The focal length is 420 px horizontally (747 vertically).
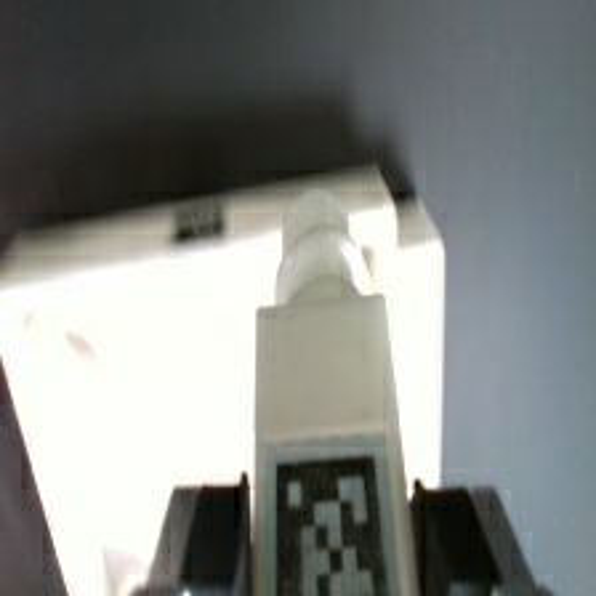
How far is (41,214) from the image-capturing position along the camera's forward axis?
0.187 metres

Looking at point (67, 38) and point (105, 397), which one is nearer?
point (67, 38)

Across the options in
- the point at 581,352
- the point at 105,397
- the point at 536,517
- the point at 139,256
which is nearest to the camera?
the point at 139,256

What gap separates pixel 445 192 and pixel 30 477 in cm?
22.9

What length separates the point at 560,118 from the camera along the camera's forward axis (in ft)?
0.649

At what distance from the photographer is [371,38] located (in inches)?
7.11

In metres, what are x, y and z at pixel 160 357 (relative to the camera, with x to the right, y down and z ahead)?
(-0.071, 0.018, 0.210)

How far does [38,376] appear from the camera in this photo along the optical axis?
203mm

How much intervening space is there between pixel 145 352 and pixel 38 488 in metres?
0.077

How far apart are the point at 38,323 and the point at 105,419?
0.040 meters

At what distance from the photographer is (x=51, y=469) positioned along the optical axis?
213mm

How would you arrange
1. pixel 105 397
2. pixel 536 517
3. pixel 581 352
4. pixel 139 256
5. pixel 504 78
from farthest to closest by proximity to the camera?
1. pixel 536 517
2. pixel 581 352
3. pixel 105 397
4. pixel 504 78
5. pixel 139 256

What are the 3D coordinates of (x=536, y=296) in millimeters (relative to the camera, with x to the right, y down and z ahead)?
(123, 1, 223)

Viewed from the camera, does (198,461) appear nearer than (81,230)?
No

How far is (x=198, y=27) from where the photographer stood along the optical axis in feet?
0.569

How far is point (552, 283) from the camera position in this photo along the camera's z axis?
0.727 ft

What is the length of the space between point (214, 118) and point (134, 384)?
0.088 meters

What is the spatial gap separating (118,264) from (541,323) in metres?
0.211

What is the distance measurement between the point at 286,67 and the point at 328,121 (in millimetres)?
23

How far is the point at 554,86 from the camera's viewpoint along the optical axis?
0.635 feet

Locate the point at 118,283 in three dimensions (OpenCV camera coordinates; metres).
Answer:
(-0.074, -0.002, 0.170)

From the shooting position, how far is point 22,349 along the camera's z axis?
7.66 inches
